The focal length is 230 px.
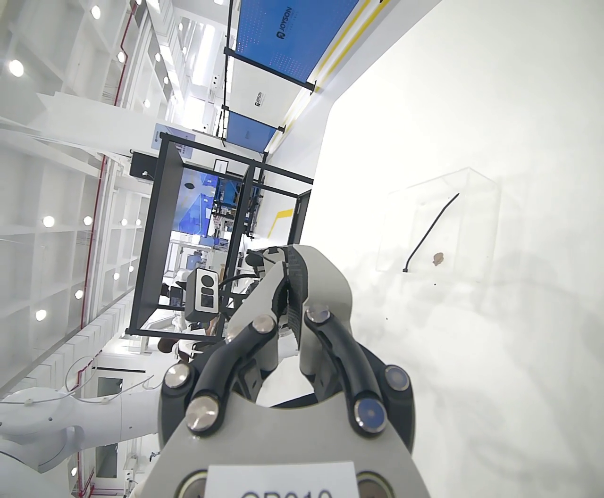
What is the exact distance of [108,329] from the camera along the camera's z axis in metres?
4.48

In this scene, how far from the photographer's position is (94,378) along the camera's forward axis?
408.0cm

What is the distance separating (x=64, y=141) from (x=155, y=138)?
115.9 centimetres

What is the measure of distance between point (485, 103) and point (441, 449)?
0.33 m

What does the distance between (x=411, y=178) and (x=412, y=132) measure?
2.75 inches

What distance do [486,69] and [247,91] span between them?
337.6 cm

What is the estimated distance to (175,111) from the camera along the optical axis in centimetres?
457.3

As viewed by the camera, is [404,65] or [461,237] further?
[404,65]

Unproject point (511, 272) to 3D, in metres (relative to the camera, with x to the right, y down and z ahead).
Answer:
(0.171, 0.012, 0.168)

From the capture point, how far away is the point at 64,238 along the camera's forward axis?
11.698ft

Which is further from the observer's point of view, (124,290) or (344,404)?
(124,290)

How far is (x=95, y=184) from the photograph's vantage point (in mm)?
4035

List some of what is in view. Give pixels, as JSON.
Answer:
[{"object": "spare tie", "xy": [429, 230]}, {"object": "clear box", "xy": [477, 226]}]

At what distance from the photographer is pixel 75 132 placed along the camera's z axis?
2.87 m

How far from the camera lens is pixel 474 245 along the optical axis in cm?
19.8

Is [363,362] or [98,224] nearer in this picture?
[363,362]

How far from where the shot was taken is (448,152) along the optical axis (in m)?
0.24

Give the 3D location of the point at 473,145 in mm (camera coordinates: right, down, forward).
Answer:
(179, -112, 211)
